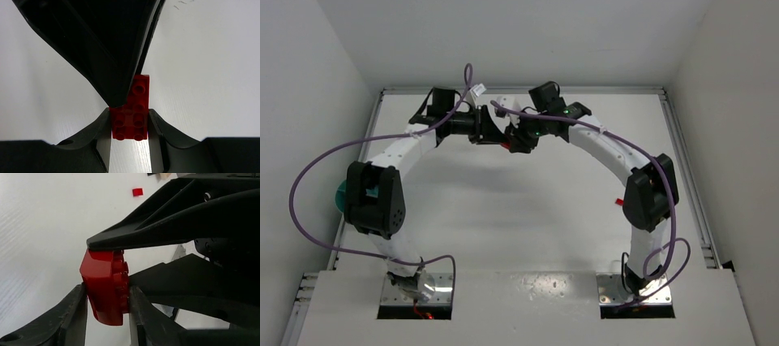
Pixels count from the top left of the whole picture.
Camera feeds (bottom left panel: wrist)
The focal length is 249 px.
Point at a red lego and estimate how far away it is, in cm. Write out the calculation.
Location: (104, 291)
Endpoints: (104, 251), (104, 324)
Apparent size = 324 - 251 = 73 px
Physical size ≈ 4.3 cm
Depth = focal length × physical size / apparent size = 249 × 4.3 / 73 = 14.7 cm
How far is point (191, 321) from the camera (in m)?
0.759
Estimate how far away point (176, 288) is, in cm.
15.3
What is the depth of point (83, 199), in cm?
41.1
